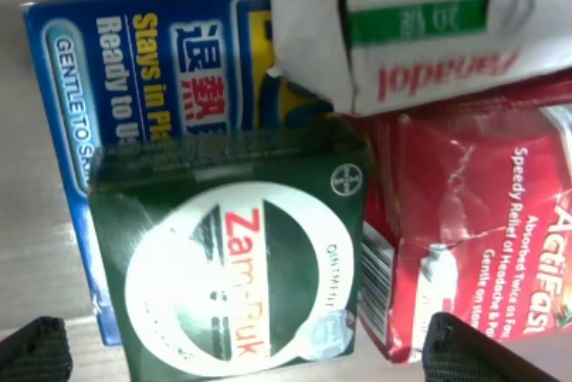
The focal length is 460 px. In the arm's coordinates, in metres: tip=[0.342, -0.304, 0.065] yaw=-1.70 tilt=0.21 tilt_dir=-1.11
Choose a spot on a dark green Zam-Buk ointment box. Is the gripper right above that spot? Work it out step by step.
Dark green Zam-Buk ointment box: pixel (229, 210)
Spot straight below the gripper: (220, 298)
Offset right in the picture ≈ 0.001 m
Offset up in the picture ≈ 0.023 m
Picture right, in the arm's axes = (cos(yaw), sin(yaw)) = (cos(-1.70), sin(-1.70)) = (-0.129, -0.992)
Picture up, in the arm's axes = (-sin(yaw), cos(yaw)) = (0.992, -0.129)
Move = offset right · picture right + offset up · picture up = 0.001 · (-0.129, -0.992) + 0.023 · (0.992, -0.129) = (0.023, -0.004) m
Goal = tip + move = (0.342, -0.304) + (0.023, -0.004) = (0.365, -0.308) m
Length of the move = √(0.023² + (-0.004)²) = 0.023 m
Lined up (within 0.02 m)? 0.023 ≥ 0.02, so no
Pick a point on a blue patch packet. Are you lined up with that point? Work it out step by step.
Blue patch packet: pixel (154, 60)
Spot straight below the gripper: (220, 298)
Offset right in the picture ≈ -0.013 m
Offset up in the picture ≈ 0.053 m
Picture right, in the arm's axes = (cos(yaw), sin(yaw)) = (cos(-1.70), sin(-1.70)) = (-0.129, -0.992)
Picture up, in the arm's axes = (-sin(yaw), cos(yaw)) = (0.992, -0.129)
Move = offset right · picture right + offset up · picture up = -0.013 · (-0.129, -0.992) + 0.053 · (0.992, -0.129) = (0.054, 0.006) m
Goal = tip + move = (0.342, -0.304) + (0.054, 0.006) = (0.396, -0.298) m
Length of the move = √(0.054² + 0.006²) = 0.054 m
Lined up (within 0.02 m)? 0.054 ≥ 0.02, so no
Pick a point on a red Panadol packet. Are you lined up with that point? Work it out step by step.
Red Panadol packet: pixel (525, 208)
Spot straight below the gripper: (220, 298)
Offset right in the picture ≈ 0.066 m
Offset up in the picture ≈ 0.024 m
Picture right, in the arm's axes = (cos(yaw), sin(yaw)) = (cos(-1.70), sin(-1.70)) = (-0.129, -0.992)
Picture up, in the arm's axes = (-sin(yaw), cos(yaw)) = (0.992, -0.129)
Move = offset right · picture right + offset up · picture up = 0.066 · (-0.129, -0.992) + 0.024 · (0.992, -0.129) = (0.015, -0.069) m
Goal = tip + move = (0.342, -0.304) + (0.015, -0.069) = (0.357, -0.373) m
Length of the move = √(0.015² + (-0.069)²) = 0.071 m
Lined up (within 0.02 m)? 0.071 ≥ 0.02, so no
